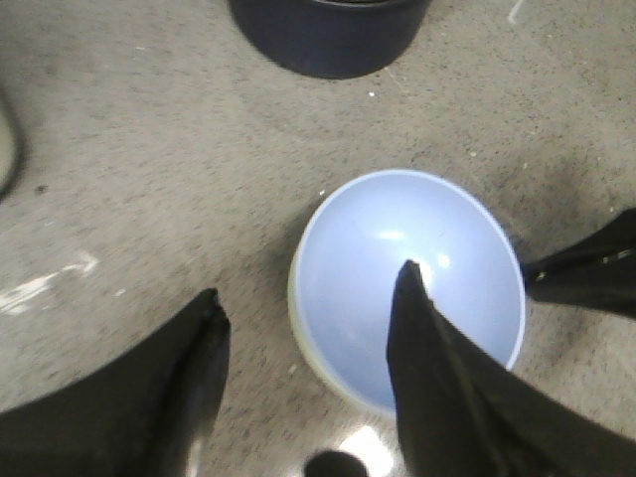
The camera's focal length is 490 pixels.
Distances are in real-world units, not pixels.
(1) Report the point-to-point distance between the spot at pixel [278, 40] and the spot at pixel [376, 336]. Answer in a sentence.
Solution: From the spot at pixel [278, 40] to the spot at pixel [376, 336] it is 212 millimeters.
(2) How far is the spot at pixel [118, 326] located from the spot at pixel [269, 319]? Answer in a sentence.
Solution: The spot at pixel [118, 326] and the spot at pixel [269, 319] are 90 millimeters apart.
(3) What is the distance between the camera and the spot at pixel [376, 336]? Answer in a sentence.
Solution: The spot at pixel [376, 336] appears at a camera distance of 307 millimeters.
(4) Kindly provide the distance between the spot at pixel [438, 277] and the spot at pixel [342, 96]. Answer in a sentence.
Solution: The real-world distance between the spot at pixel [438, 277] and the spot at pixel [342, 96] is approximately 151 millimeters.
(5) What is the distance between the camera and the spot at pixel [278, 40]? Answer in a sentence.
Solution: Measured from the camera, the spot at pixel [278, 40] is 345 millimeters away.
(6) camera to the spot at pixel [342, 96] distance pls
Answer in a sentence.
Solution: Looking through the camera, the spot at pixel [342, 96] is about 370 millimeters away.
